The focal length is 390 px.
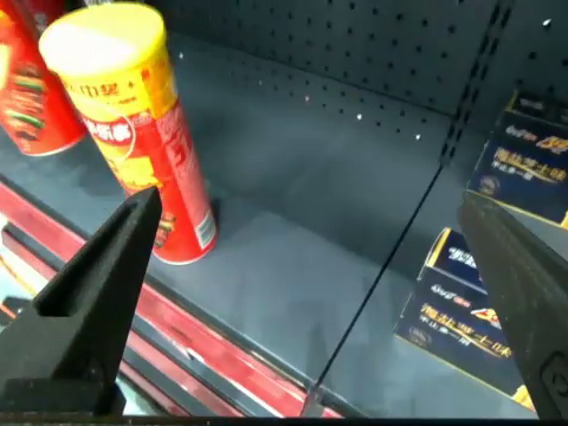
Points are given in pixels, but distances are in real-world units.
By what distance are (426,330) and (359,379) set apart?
0.213ft

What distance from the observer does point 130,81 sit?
0.739 feet

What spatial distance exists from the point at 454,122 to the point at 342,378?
297 mm

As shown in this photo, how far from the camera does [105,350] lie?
8.2 centimetres

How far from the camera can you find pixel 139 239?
0.102m

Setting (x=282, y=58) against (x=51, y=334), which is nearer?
(x=51, y=334)

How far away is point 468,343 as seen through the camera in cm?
27.9

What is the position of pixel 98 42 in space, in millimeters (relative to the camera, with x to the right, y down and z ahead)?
(-107, -99, 223)

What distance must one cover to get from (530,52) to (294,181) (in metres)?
0.255

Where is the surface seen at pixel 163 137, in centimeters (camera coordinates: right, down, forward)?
(-8.2, -5.1, 26.4)

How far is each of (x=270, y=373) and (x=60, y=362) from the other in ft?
0.885

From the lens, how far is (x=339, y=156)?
1.504 ft

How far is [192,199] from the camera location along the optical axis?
321mm

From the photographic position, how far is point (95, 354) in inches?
3.05

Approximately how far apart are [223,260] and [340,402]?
164 mm

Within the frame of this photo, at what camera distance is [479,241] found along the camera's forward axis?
10.9cm

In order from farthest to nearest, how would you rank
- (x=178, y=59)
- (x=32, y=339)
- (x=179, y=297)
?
1. (x=178, y=59)
2. (x=179, y=297)
3. (x=32, y=339)

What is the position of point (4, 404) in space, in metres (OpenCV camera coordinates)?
(-0.042, 0.029, 0.058)

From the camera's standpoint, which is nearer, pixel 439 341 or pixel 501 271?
pixel 501 271

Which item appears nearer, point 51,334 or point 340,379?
point 51,334

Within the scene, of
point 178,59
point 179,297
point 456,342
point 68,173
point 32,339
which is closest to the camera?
point 32,339

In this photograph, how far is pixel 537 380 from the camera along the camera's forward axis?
0.085 meters

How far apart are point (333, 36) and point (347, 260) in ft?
0.824
